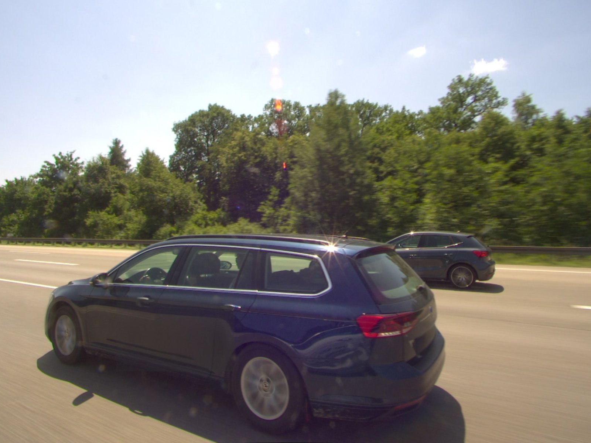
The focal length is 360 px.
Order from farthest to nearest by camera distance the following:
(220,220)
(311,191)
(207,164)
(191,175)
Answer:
(191,175)
(207,164)
(220,220)
(311,191)

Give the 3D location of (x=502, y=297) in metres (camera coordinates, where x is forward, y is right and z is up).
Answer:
(8.19, 4.63, -1.64)

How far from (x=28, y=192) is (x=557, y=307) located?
58.2 meters

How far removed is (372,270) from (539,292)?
334 inches

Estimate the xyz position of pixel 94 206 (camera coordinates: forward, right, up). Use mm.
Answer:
(44137, -24722, 1740)

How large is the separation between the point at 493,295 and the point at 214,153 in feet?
148

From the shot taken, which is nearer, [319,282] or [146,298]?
[146,298]

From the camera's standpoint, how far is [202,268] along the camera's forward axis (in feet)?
10.4

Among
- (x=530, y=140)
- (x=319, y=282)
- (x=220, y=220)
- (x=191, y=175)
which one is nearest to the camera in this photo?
(x=319, y=282)

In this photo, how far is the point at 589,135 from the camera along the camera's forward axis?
94.2ft

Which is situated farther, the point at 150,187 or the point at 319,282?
the point at 150,187

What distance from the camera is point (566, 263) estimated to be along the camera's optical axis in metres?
15.8

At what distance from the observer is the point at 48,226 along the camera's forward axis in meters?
47.0

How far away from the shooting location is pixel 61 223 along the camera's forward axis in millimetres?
45677

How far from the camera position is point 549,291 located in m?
9.07

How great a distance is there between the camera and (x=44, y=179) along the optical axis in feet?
166

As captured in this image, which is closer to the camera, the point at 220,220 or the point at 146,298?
the point at 146,298

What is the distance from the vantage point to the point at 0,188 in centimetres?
5712

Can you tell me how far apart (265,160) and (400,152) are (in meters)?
16.2

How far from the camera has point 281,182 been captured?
42.5m

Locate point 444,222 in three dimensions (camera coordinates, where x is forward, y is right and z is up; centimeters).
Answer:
(2211, 899, -3)

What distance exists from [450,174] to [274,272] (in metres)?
21.4

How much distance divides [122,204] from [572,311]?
4385 centimetres
